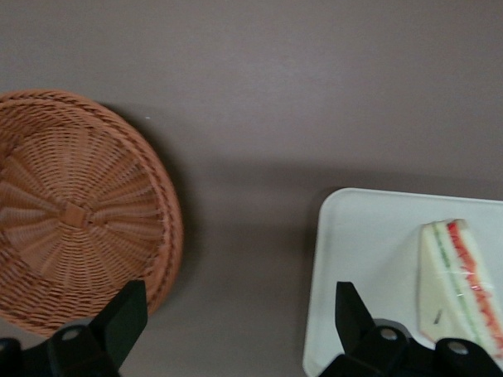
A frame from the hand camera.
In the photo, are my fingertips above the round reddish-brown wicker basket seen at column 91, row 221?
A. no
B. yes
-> A. no
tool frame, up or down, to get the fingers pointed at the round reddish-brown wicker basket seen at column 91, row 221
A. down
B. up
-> A. down
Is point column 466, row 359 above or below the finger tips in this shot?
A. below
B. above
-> A. below
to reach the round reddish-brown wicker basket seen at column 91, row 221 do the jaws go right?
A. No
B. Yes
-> A. No
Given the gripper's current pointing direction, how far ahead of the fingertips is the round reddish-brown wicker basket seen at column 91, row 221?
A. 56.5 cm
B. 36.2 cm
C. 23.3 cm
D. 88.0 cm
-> C. 23.3 cm
